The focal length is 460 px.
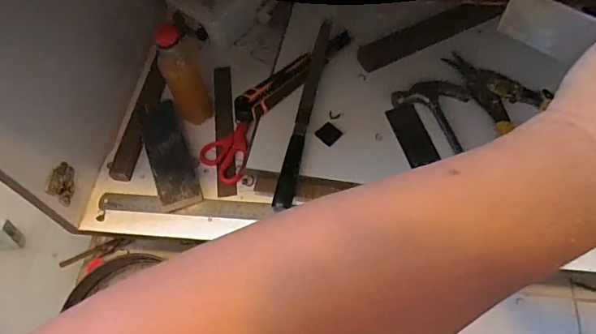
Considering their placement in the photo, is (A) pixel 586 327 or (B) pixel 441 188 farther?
(A) pixel 586 327

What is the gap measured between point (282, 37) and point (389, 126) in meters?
0.270

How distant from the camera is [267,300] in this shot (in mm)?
147

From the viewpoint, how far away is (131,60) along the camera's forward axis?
74.4 centimetres

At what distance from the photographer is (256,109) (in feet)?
2.197

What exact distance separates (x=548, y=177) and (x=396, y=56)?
566 mm

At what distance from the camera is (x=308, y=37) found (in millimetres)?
757

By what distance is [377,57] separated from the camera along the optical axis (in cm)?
70.8

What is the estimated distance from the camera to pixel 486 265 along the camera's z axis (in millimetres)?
167

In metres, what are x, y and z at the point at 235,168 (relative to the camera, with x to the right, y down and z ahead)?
(-0.094, 0.002, 0.686)

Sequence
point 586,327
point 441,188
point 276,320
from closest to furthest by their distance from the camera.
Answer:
1. point 276,320
2. point 441,188
3. point 586,327

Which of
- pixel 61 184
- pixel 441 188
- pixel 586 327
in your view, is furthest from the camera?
pixel 586 327

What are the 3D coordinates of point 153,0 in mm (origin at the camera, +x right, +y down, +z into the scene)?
(-228, -265, 722)

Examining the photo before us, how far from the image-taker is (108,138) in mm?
744

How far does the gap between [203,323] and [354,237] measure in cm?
5.7

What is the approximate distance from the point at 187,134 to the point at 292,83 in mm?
183

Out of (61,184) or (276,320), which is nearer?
(276,320)

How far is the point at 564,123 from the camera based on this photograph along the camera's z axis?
7.51 inches

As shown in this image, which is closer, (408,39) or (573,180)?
(573,180)

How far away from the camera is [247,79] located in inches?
30.56

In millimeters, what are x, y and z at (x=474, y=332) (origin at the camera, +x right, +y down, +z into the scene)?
(258, 243, 666)

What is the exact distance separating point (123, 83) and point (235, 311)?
69.0cm

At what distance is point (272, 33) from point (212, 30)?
0.103 meters
